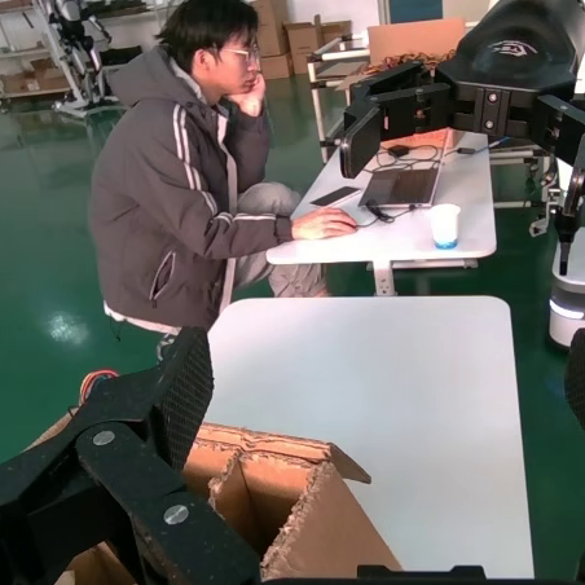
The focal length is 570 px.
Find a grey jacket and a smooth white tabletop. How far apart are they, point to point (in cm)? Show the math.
Grey jacket: pixel (184, 170), depth ≈ 142.1 cm
Smooth white tabletop: pixel (379, 388), depth ≈ 90.5 cm
Offset in the image plane ≈ 67.9 cm
Depth offset = 142.1 - 90.5 = 51.6 cm
Straight-line distance = √(offset in the image plane² + depth offset²) = √(67.9² + 51.6²) = 85.3 cm
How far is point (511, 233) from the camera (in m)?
2.774
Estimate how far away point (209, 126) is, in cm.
146.6
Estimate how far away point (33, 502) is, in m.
0.096
